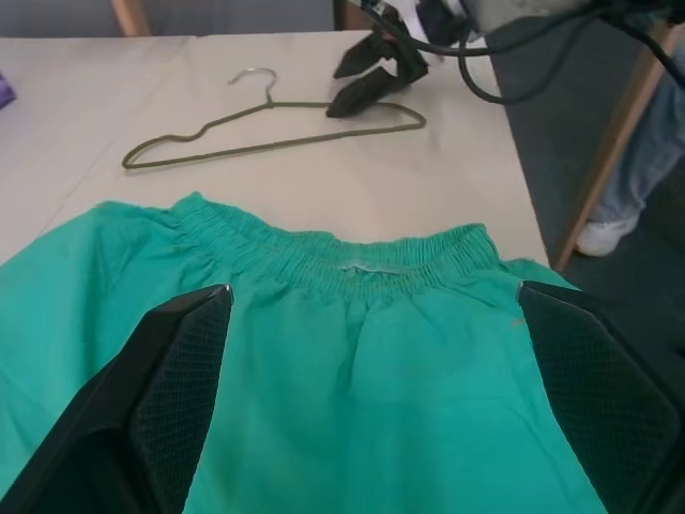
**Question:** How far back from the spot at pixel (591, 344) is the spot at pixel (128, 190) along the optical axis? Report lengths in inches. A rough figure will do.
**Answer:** 11

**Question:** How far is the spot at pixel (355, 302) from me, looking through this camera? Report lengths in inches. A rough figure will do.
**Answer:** 9

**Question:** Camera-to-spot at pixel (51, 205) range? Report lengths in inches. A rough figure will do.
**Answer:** 13

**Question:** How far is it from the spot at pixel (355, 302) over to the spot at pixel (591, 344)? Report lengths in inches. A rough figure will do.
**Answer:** 6

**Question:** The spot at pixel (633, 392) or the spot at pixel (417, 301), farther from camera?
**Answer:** spot at pixel (417, 301)

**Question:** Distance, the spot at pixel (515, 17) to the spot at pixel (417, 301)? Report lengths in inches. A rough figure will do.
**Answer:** 9

